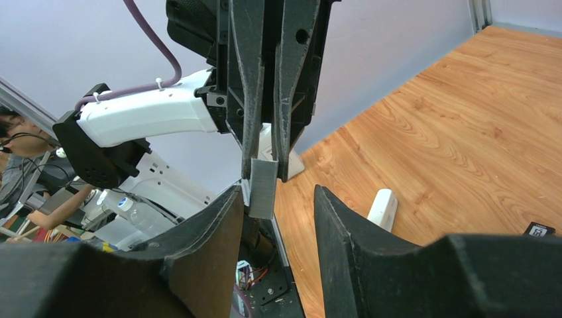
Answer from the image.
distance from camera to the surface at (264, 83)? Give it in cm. 15.8 centimetres from the camera.
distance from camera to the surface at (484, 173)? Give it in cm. 47.8 centimetres from the camera.
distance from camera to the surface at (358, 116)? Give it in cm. 76.6 centimetres from the camera.
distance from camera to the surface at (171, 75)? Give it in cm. 66.1 centimetres from the camera.
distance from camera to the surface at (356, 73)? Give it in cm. 76.5 centimetres from the camera.
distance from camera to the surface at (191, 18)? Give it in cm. 24.2 centimetres from the camera.
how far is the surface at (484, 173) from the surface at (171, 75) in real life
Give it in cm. ~66.4 centimetres
